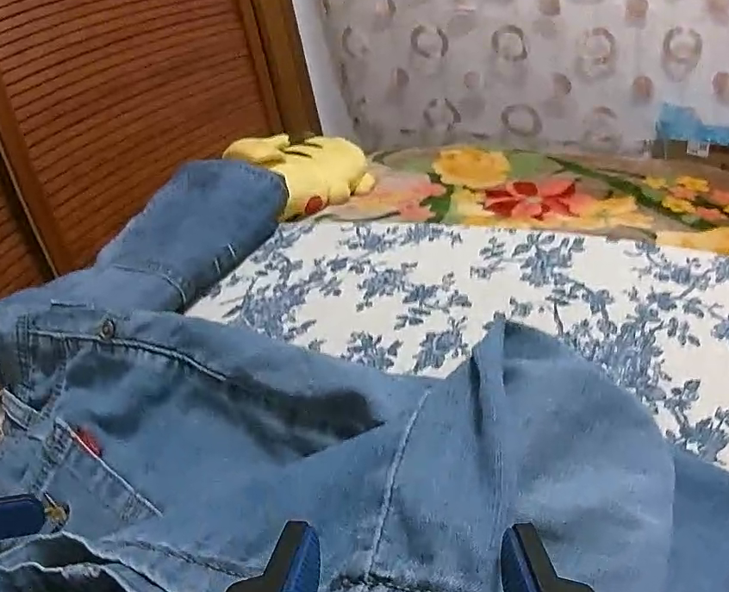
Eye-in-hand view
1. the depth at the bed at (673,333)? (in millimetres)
It's about 275 mm away.
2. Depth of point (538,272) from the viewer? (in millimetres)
352 mm or so.
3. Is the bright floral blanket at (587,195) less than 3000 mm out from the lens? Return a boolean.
True
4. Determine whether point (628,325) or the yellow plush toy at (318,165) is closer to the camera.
Looks like point (628,325).
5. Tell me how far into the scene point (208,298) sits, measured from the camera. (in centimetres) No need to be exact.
43 cm from the camera.
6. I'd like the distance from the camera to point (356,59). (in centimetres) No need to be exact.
211 cm or so.
